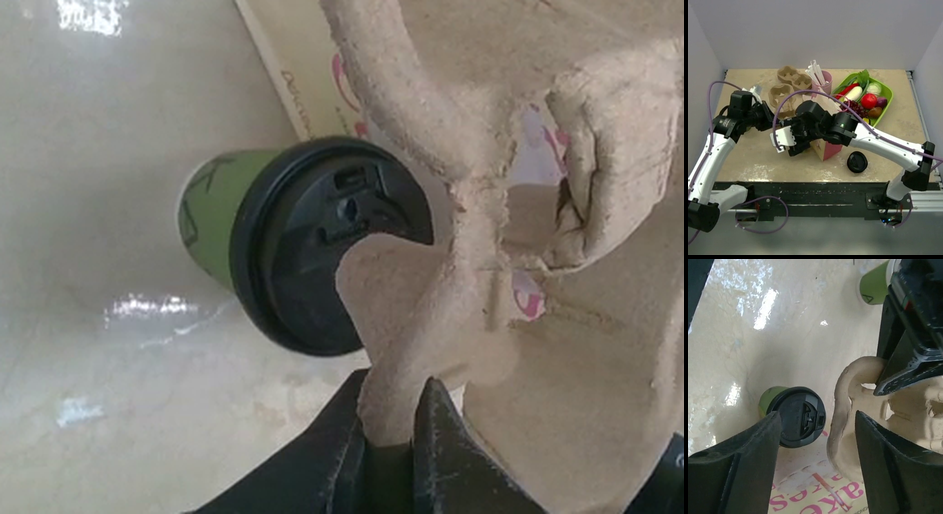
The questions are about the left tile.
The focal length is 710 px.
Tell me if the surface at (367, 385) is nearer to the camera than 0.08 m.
no

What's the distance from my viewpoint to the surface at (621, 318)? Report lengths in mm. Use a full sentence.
The surface at (621, 318) appears at a camera distance of 144 mm.

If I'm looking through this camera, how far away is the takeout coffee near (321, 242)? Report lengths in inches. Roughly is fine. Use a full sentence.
From the viewpoint of this photo, the takeout coffee near (321, 242) is 11 in away.

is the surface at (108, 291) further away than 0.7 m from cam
no

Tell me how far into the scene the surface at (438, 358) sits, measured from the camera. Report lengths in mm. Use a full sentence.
From the viewpoint of this photo, the surface at (438, 358) is 122 mm away.

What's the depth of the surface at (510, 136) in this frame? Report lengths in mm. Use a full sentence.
The range from the camera to the surface at (510, 136) is 101 mm.

